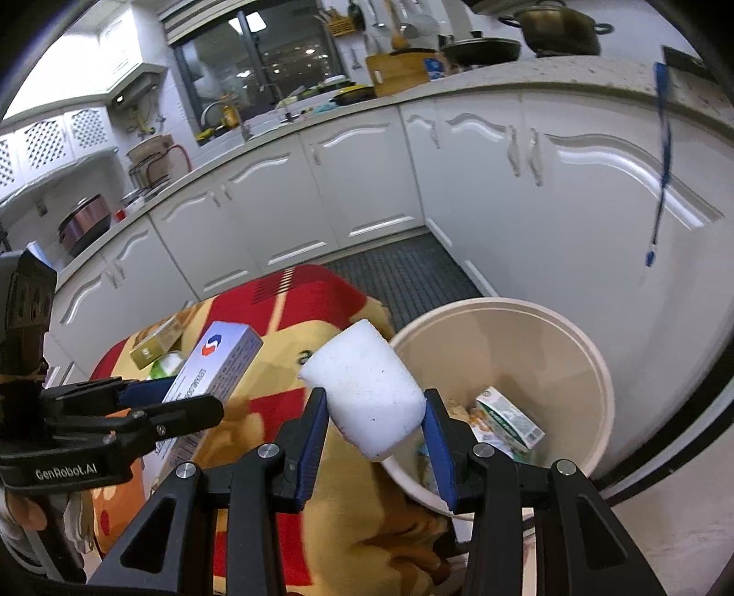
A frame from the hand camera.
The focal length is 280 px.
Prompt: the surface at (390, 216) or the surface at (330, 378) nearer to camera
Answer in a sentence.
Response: It looks like the surface at (330, 378) is nearer.

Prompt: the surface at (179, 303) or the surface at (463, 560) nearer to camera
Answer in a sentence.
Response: It looks like the surface at (463, 560) is nearer.

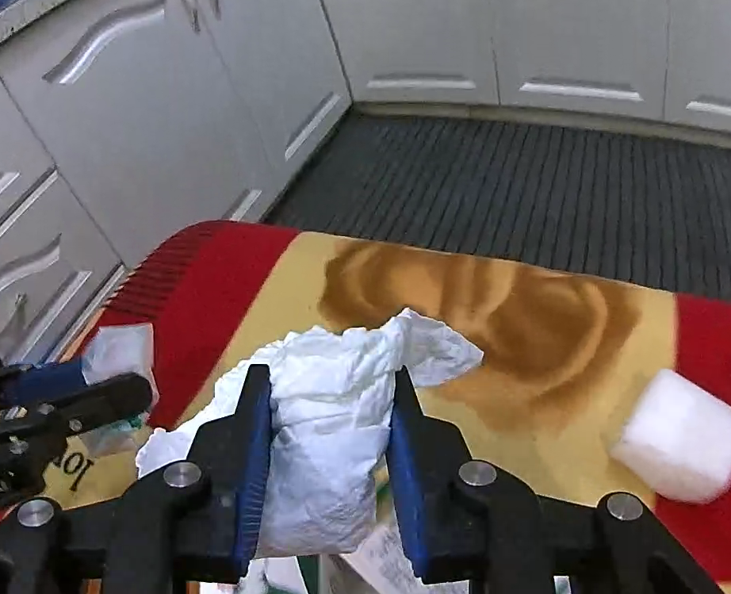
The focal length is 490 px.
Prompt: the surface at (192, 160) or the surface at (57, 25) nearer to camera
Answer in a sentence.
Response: It looks like the surface at (57, 25) is nearer.

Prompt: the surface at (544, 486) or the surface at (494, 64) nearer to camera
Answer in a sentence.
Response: It looks like the surface at (544, 486) is nearer.

